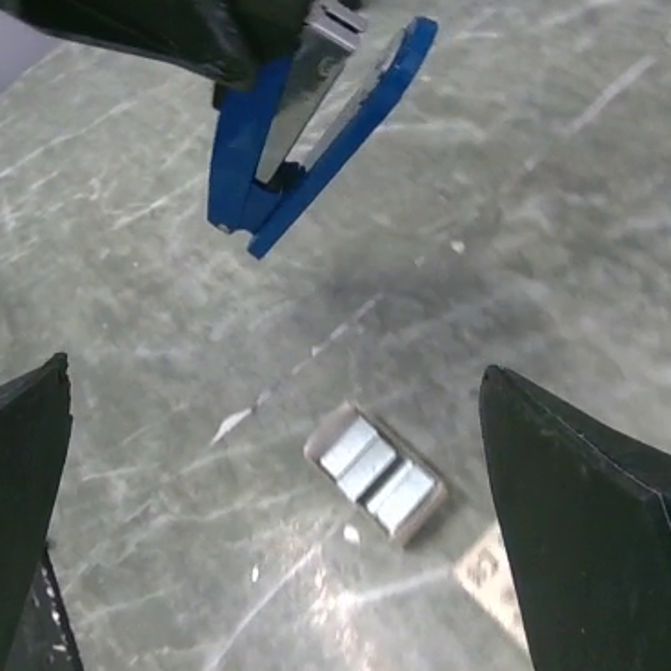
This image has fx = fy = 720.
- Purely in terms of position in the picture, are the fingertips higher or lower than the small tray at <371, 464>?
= higher
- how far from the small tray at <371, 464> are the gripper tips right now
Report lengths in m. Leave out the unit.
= 0.154
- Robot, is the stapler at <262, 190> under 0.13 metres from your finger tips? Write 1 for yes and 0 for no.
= 0
